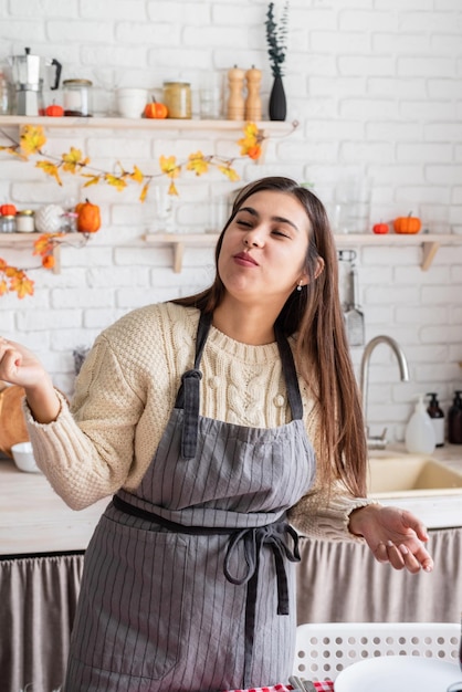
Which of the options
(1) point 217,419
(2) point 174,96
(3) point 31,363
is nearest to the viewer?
(3) point 31,363

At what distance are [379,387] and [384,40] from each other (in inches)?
48.0

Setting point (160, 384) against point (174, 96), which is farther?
point (174, 96)

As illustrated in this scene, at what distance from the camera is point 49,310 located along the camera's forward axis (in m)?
3.09

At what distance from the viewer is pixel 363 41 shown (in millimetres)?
3209

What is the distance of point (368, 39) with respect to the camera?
3.21 metres

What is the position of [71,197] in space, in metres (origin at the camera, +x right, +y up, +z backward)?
(-0.53, 0.49, -3.06)

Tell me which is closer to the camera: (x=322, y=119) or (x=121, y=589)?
(x=121, y=589)

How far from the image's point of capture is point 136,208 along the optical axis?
3.10 metres

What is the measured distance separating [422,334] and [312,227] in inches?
66.9

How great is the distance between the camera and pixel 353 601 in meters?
2.63

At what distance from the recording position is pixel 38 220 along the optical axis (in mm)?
2957

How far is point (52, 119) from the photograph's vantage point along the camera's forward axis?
9.39 feet

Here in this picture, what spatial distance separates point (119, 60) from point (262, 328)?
5.25 ft

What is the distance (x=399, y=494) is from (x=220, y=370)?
1144 mm

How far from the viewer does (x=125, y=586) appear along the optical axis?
1.66 metres

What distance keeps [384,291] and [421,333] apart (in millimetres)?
210

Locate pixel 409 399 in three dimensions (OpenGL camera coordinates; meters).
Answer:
(0.65, -0.20, -3.39)

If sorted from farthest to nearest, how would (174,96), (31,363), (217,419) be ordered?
(174,96) → (217,419) → (31,363)

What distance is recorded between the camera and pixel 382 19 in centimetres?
321

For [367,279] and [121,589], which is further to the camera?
[367,279]

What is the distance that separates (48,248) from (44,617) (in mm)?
1167

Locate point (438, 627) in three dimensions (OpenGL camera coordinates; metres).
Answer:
(0.38, -0.52, -1.71)
